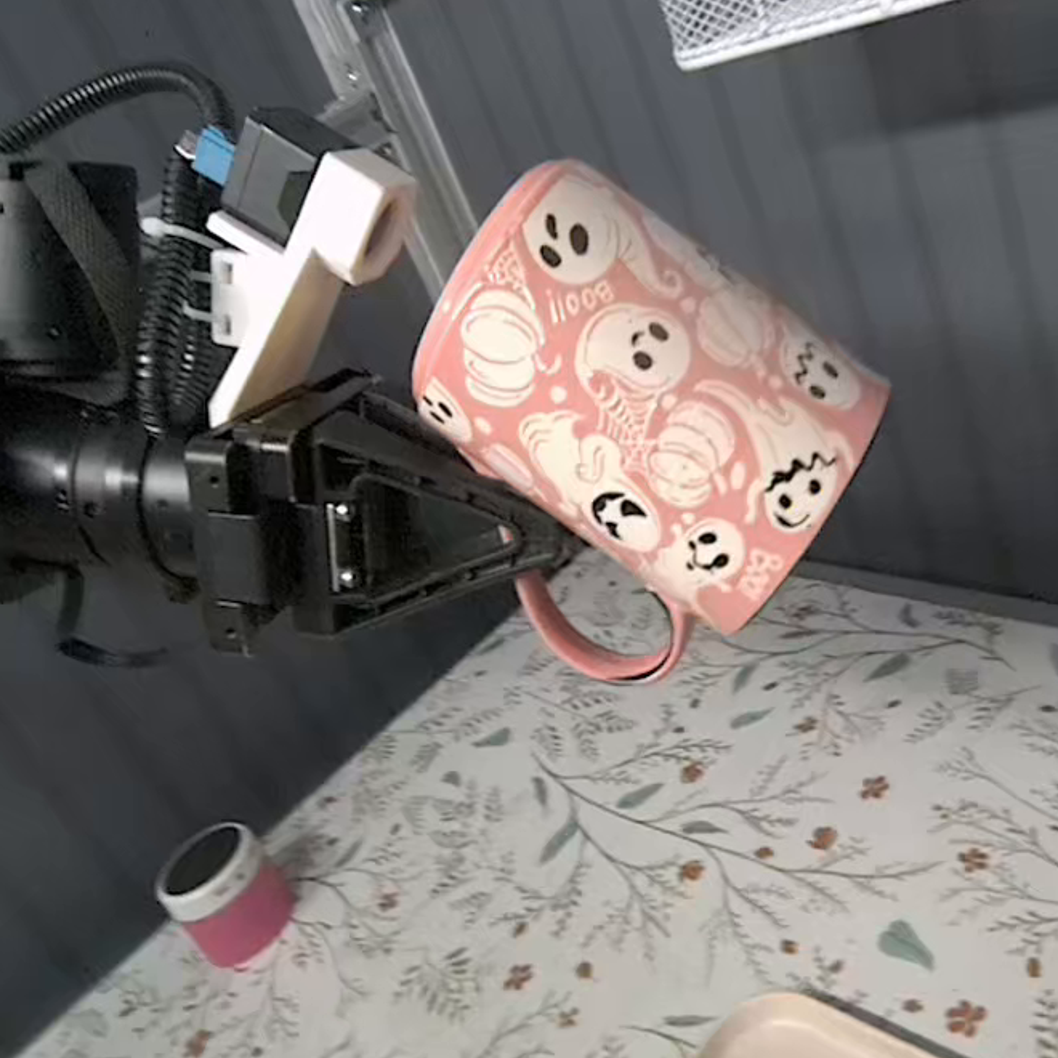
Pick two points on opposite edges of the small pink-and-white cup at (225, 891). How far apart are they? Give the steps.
Physical span ≈ 8.4 cm
Edge pixels: (183, 842), (271, 944)
Span in the image = √((271 - 183)² + (944 - 842)²) = 135 px
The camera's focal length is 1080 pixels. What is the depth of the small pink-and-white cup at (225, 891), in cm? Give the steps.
Depth = focal length × physical span / span in the image = 1080 × 8.4 / 135 = 67.2 cm
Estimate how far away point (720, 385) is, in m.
0.284
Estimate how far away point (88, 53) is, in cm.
71.3
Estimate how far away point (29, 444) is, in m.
0.335
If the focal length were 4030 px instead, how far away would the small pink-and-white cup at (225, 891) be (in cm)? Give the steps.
Depth = focal length × physical span / span in the image = 4030 × 8.4 / 135 = 250.8 cm
